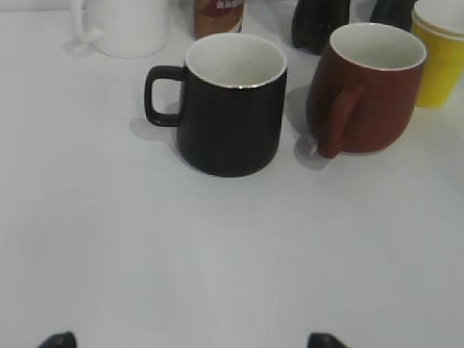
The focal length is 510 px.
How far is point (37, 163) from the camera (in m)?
0.44
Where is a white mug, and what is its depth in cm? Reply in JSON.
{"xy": [127, 28], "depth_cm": 53.6}
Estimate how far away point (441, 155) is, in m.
0.45
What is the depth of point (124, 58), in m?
0.56
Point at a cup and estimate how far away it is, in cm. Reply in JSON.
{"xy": [232, 75], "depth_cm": 44.1}
